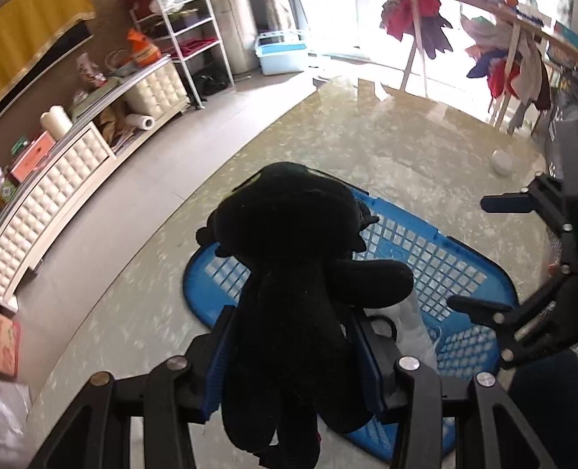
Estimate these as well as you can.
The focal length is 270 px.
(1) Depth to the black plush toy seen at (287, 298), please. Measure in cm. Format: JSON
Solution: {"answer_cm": 9.6}
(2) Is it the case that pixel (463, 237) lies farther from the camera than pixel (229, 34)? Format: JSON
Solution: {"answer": false}
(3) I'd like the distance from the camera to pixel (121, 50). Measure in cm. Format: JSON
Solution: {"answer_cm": 102.7}
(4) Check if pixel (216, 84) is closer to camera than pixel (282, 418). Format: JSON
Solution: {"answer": false}
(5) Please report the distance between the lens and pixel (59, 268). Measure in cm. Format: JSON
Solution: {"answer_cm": 96.7}
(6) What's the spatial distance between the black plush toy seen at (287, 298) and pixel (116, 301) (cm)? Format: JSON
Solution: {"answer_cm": 39.6}
